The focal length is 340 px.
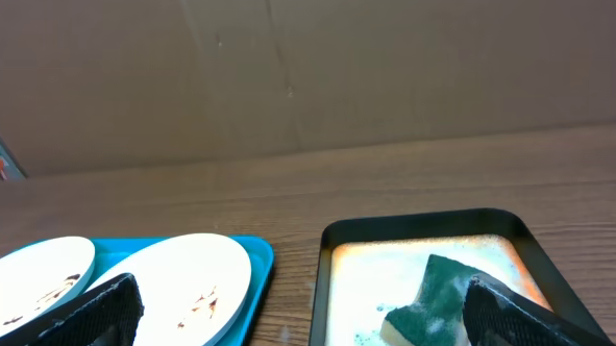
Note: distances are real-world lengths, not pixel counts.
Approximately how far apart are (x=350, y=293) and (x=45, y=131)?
32.97 inches

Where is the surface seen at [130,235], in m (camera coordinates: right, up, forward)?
(-0.264, -0.092, 0.497)

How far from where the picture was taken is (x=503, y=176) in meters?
0.461

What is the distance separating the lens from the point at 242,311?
31.8 cm

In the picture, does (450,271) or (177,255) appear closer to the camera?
(450,271)

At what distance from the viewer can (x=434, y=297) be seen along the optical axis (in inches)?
10.49

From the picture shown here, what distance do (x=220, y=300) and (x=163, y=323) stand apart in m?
0.057

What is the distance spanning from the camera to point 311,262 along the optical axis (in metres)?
0.377

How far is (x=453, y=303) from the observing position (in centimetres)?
25.8

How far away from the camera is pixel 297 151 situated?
662 millimetres

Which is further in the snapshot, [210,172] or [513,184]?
[210,172]

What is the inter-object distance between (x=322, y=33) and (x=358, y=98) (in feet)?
0.404

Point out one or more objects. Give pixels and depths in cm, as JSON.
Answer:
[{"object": "sponge", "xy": [428, 305], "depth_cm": 26.1}]

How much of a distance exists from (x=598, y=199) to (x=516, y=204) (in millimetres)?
84

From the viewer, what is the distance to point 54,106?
0.731 m

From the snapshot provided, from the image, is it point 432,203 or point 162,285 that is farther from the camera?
point 432,203

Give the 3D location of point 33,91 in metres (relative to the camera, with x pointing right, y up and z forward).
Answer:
(-0.605, 0.181, 0.723)

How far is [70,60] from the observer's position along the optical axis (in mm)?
660
